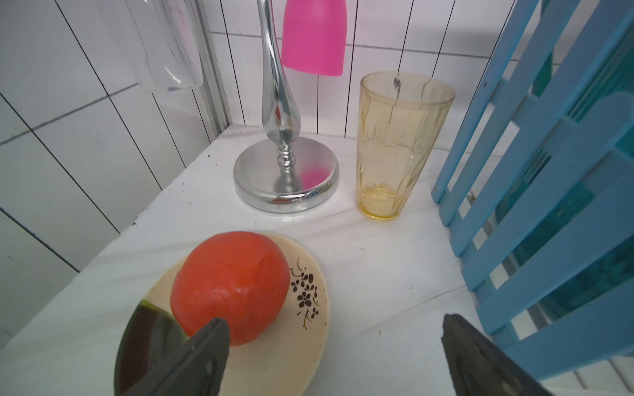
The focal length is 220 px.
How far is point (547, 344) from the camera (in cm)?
14.1
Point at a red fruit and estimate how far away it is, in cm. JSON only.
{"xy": [232, 279], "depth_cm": 13.9}
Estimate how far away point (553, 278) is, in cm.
14.0
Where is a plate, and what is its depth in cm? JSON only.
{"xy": [271, 366], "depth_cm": 16.0}
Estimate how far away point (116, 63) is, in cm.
27.1
